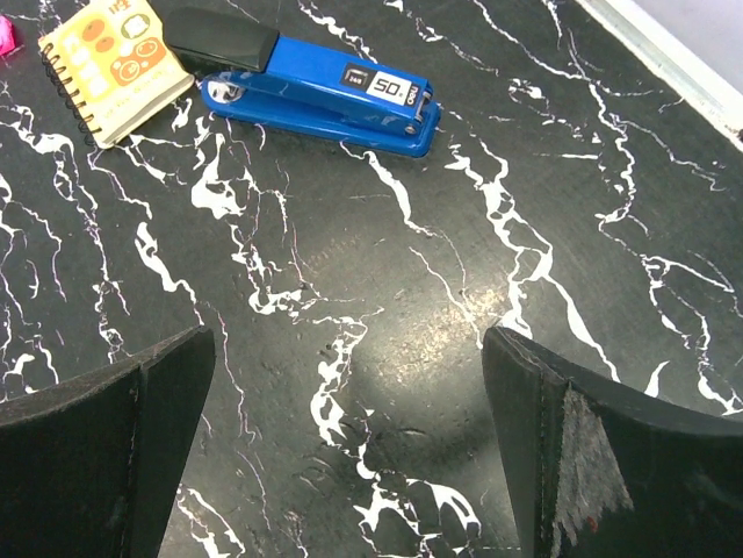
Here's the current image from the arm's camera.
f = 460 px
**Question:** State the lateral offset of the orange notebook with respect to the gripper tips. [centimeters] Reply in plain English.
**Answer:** Roughly 16.5cm left.

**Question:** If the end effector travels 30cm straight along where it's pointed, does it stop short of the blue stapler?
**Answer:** No

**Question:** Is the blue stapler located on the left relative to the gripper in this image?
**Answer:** Yes

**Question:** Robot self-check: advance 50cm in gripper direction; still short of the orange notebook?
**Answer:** No

